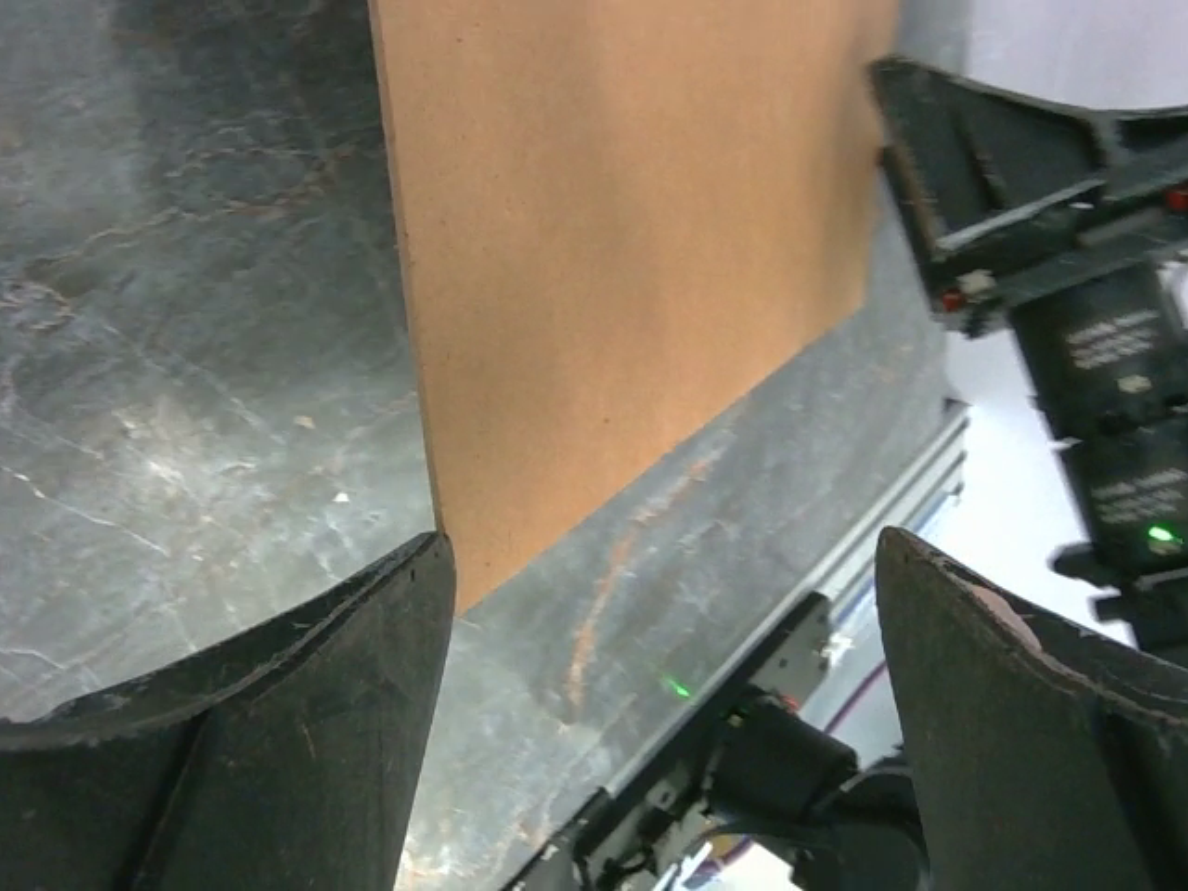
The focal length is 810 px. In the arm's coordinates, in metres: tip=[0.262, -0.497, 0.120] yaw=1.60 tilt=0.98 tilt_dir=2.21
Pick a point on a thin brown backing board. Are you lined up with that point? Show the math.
Thin brown backing board: pixel (635, 140)
Going straight down, the gripper lands at: (359, 427)
Offset right in the image ≈ 0.068 m
Offset up in the image ≈ 0.069 m
Image right, in the arm's axes = (cos(yaw), sin(yaw)) = (cos(1.60), sin(1.60)) = (-0.029, 1.000)
Image up, in the arm's axes = (-sin(yaw), cos(yaw)) = (-1.000, -0.029)
Move = offset right × image right + offset up × image up = 0.068 × (-0.029, 1.000) + 0.069 × (-1.000, -0.029) = (-0.071, 0.066) m
New position = tip + move = (0.262, -0.497) + (-0.071, 0.066) = (0.191, -0.431) m
Distance to move = √((-0.071)² + 0.066²) = 0.097 m
Lined up (within 0.02 m)? 0.097 ≥ 0.02, so no
